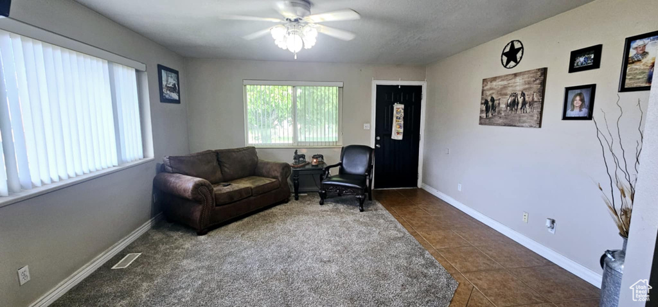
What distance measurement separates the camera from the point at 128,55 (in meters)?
2.84

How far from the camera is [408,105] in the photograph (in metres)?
4.85

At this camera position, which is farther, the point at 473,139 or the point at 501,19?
the point at 473,139

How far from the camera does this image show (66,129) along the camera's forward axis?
2143mm

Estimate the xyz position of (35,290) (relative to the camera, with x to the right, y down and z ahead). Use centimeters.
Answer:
(-201, 94, 180)

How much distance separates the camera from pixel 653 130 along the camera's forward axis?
1104 millimetres

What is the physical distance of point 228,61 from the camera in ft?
14.2

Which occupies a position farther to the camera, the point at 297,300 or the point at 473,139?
the point at 473,139

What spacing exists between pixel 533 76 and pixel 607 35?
0.65 meters

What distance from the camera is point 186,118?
428 cm

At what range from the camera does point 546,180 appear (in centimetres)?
256

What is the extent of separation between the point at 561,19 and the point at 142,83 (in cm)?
443

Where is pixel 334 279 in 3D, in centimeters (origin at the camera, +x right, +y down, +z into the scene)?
(4, 104, 215)

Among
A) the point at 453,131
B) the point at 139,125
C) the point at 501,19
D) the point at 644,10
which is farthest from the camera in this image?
the point at 453,131

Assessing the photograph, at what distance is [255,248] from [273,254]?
0.23m

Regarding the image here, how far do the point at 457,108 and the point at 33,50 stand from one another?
4.52 m

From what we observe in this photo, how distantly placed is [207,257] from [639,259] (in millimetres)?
2930

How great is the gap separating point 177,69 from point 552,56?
466cm

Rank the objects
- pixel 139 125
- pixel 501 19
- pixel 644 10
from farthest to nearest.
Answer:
pixel 139 125 > pixel 501 19 > pixel 644 10

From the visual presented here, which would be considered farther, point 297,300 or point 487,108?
point 487,108

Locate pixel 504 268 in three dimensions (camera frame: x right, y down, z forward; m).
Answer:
(1.57, 1.03, 2.35)

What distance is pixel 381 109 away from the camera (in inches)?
190

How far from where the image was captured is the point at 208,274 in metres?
2.23
